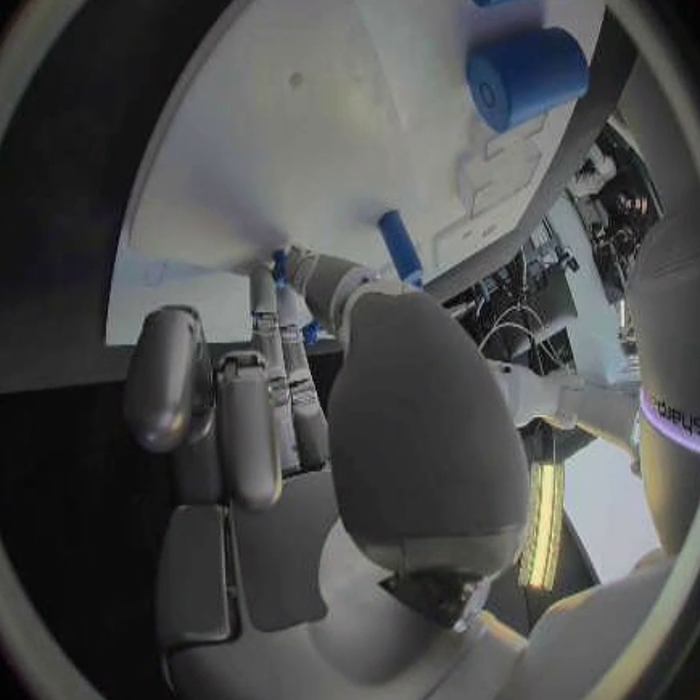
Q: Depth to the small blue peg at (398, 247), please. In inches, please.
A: 4.9 inches.
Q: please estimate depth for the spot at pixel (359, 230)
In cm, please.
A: It's about 13.8 centimeters away.
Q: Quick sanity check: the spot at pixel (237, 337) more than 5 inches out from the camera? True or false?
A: True.
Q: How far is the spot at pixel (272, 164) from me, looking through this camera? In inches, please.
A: Close to 2.8 inches.
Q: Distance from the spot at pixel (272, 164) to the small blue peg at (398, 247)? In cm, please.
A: approx 8.1 centimeters
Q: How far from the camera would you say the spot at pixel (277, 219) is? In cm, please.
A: 9.8 centimeters, roughly.
